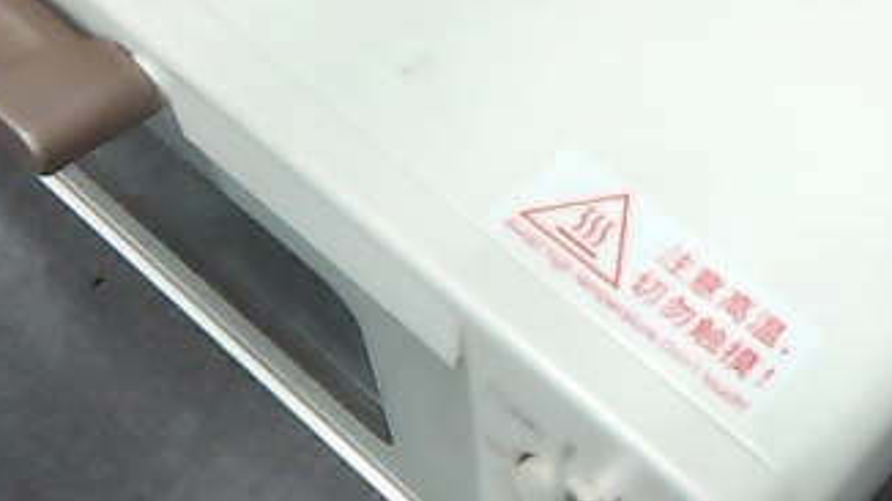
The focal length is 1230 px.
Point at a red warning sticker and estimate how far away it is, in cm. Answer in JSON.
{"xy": [677, 302], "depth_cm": 19.2}
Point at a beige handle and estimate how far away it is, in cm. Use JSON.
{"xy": [56, 86], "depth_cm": 22.1}
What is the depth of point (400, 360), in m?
0.248
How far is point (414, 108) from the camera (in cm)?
20.7
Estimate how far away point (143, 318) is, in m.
0.416
